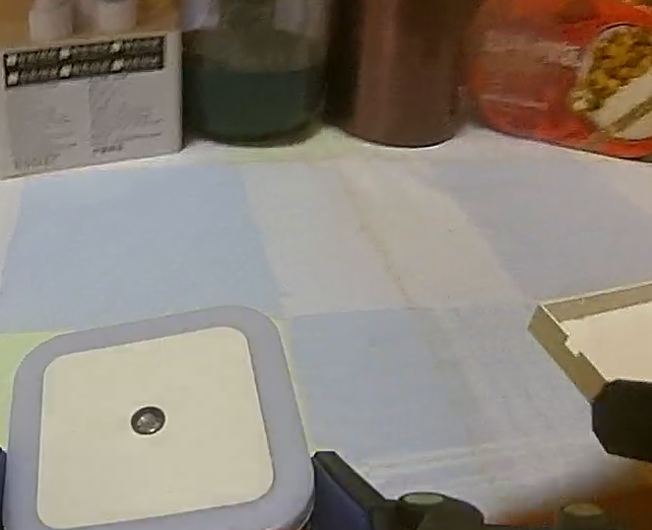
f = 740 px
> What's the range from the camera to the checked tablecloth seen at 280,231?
About 443mm.
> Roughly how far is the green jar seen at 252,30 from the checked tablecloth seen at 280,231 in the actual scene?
That's roughly 151mm.
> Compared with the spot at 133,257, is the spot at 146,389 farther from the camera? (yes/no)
No.
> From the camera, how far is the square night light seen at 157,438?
The depth is 141mm.
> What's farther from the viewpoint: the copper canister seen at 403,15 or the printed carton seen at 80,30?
the copper canister
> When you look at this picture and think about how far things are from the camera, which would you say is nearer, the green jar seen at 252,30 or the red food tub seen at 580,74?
The green jar is closer to the camera.
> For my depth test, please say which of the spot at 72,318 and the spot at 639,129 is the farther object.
The spot at 639,129 is more distant.
